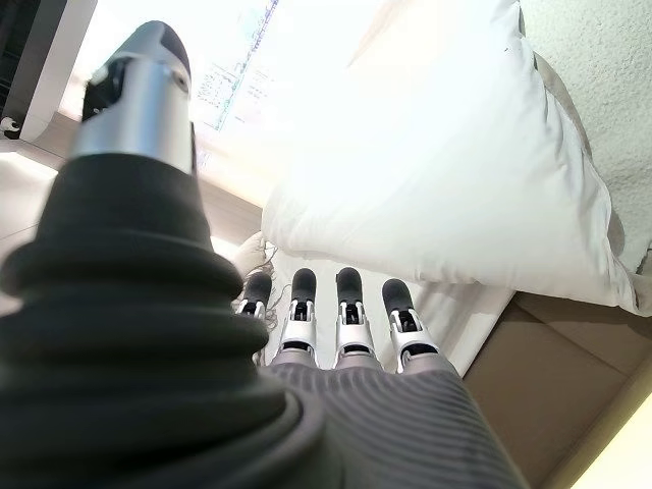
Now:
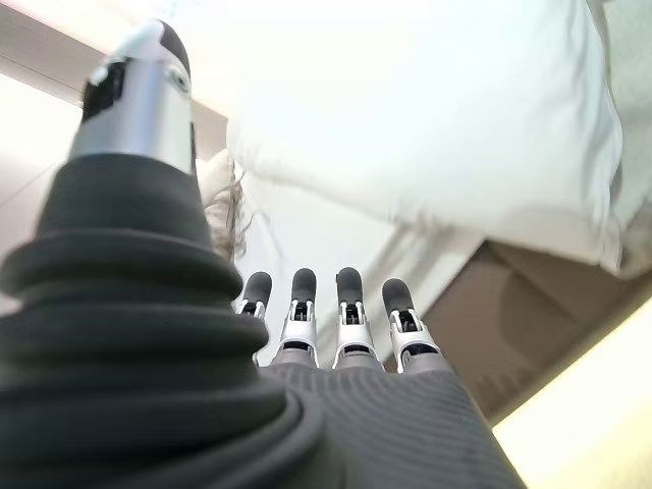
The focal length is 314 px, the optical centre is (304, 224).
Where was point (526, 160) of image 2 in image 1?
[529, 217]
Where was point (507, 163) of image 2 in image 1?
[513, 221]
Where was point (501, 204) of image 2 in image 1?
[516, 256]
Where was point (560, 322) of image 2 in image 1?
[601, 375]
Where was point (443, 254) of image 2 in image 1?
[473, 312]
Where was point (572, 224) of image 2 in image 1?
[583, 271]
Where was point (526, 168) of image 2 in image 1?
[530, 224]
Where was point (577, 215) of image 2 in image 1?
[585, 262]
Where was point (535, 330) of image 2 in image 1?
[578, 386]
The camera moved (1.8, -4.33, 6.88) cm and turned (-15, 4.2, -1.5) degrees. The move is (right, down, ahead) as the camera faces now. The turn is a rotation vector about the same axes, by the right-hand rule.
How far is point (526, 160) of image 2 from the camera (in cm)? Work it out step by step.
Same point in image 1: (529, 217)
Lens distortion: too large to triangulate
Depth by eye ≈ 36.9 cm
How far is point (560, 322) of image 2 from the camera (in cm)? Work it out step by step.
Same point in image 1: (601, 375)
Lens distortion: too large to triangulate
Depth by eye ≈ 44.7 cm
